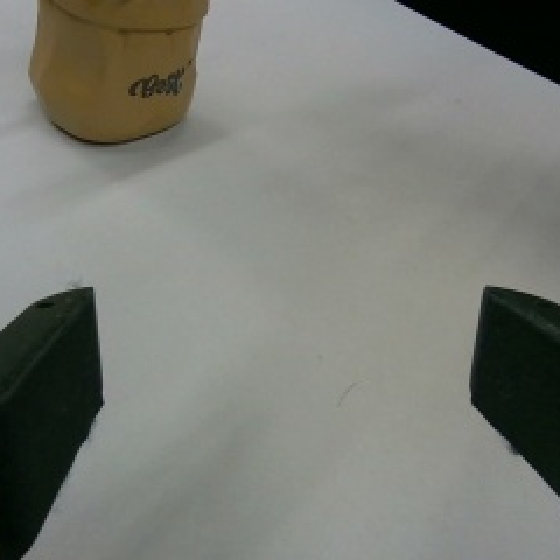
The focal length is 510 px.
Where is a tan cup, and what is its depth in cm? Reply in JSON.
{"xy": [115, 45], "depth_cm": 22.3}
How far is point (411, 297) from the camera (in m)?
0.234
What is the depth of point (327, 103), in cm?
34.9
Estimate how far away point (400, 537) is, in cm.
15.7
